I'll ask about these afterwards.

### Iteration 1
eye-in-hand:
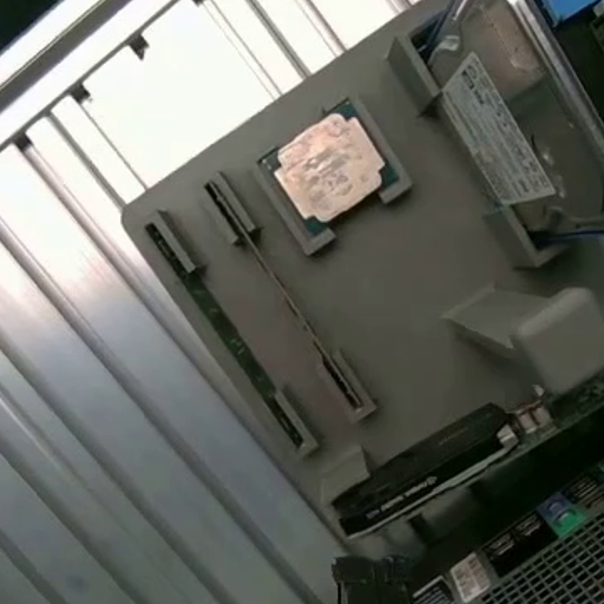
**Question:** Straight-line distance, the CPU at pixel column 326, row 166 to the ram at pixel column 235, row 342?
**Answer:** Close to 100 mm.


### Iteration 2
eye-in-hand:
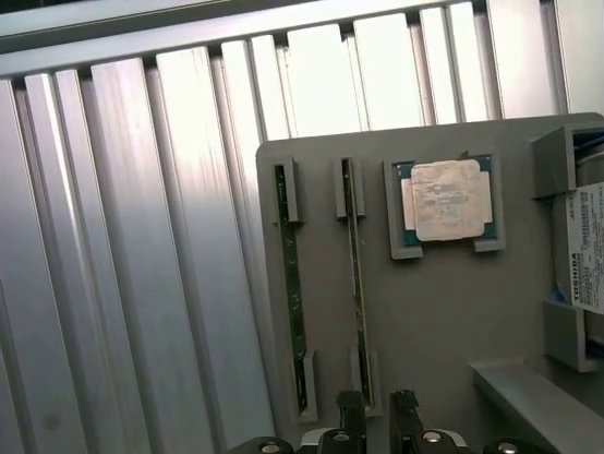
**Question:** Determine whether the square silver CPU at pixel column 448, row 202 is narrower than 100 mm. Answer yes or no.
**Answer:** yes

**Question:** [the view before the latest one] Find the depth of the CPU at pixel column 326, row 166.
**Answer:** 328 mm or so.

